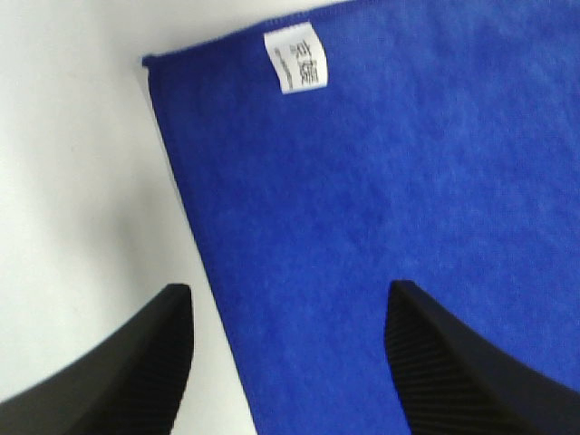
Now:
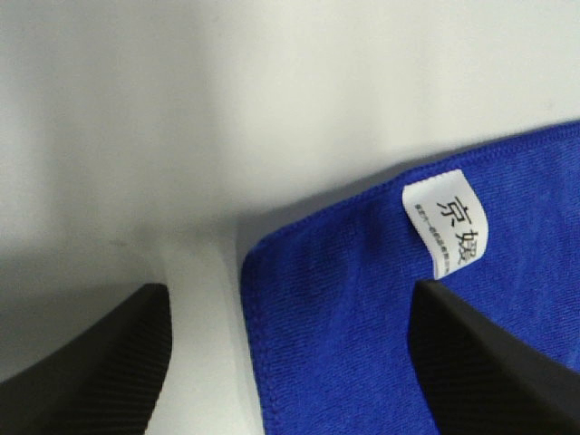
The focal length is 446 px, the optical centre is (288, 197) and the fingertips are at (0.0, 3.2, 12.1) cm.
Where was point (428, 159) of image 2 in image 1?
[282, 13]
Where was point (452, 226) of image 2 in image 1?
[296, 57]
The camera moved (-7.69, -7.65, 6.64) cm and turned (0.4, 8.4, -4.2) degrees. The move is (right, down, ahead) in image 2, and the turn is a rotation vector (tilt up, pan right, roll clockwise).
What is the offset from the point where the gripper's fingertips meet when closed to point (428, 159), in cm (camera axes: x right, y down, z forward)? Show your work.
Same point in image 1: (282, 13)
Lens distortion: small
Without the rotation = (282, 13) rotated by (-0.4, -8.4, 4.2) degrees = (230, 12)
Parallax in x = 230 - 428 = -198 px
Pixels from centre = 230 - 288 = -58 px
Depth = (focal length * move right - pixels from centre * move ahead) / parallax = (446 * (-7.69) - (-58) * 6.64) / (-198) = (-3429.74 - (-385.12)) / (-198) = -3044.62 / (-198) = 15.4 cm
Right of the camera = (x - centre x) * depth / focal length = (428 - 288) * 15.4 / 446 = 4.8 cm
Down from the camera = (y - centre y) * depth / focal length = (159 - 197) * 15.4 / 446 = -1.3 cm
Offset = (right, down, depth) - fingertips = (4.8, -1.3, 15.4) - (0.0, 3.2, 12.1) = (4.8, -4.5, 3.3) cm
Between the fingers? no
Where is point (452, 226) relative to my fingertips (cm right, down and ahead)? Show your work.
Same point in image 1: (296, 57)
Lens distortion: small
Without the rotation = (296, 57) rotated by (-0.4, -8.4, 4.2) degrees = (241, 58)
Parallax in x = 241 - 452 = -211 px
Pixels from centre = 241 - 288 = -47 px
Depth = (focal length * move right - pixels from centre * move ahead) / parallax = (446 * (-7.69) - (-47) * 6.64) / (-211) = (-3429.74 - (-312.08)) / (-211) = -3117.66 / (-211) = 14.8 cm
Right of the camera = (x - centre x) * depth / focal length = (452 - 288) * 14.8 / 446 = 5.4 cm
Down from the camera = (y - centre y) * depth / focal length = (226 - 197) * 14.8 / 446 = 1.0 cm
Offset = (right, down, depth) - fingertips = (5.4, 1.0, 14.8) - (0.0, 3.2, 12.1) = (5.4, -2.2, 2.7) cm
Between the fingers? no
